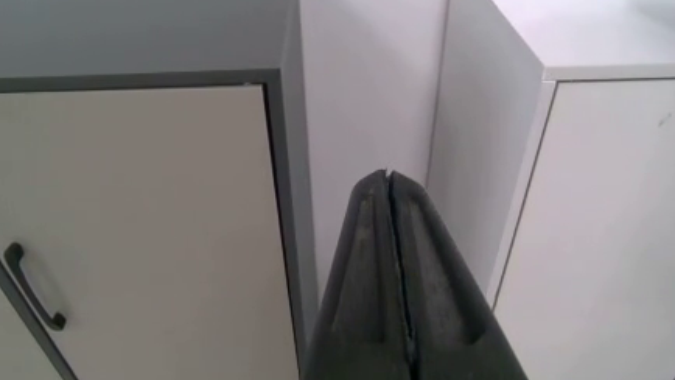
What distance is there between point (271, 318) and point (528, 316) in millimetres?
276

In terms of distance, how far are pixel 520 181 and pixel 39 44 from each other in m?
0.437

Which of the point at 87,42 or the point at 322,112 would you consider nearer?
the point at 87,42

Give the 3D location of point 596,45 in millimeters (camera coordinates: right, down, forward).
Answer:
(216, -120, 422)

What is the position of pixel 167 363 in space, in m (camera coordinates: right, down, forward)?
(-0.194, 0.198, 0.573)

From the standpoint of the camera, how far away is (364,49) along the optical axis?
686 mm

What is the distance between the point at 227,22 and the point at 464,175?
1.030 ft

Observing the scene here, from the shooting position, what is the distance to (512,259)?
0.496 meters

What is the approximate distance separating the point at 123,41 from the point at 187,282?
22.9 centimetres

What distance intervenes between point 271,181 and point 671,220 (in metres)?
0.376

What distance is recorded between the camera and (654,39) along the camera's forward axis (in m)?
0.424

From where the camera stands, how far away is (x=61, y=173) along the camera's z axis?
0.427m

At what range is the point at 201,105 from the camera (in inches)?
15.56

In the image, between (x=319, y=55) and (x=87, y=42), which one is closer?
(x=87, y=42)

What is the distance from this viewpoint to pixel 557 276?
50.7 centimetres

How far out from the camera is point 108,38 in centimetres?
44.9

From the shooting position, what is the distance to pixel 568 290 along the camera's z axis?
51.9cm

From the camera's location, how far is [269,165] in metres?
0.430

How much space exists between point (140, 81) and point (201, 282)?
0.662ft

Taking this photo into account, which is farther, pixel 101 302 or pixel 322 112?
pixel 322 112

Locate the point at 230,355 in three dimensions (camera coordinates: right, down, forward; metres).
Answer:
(-0.120, 0.187, 0.566)
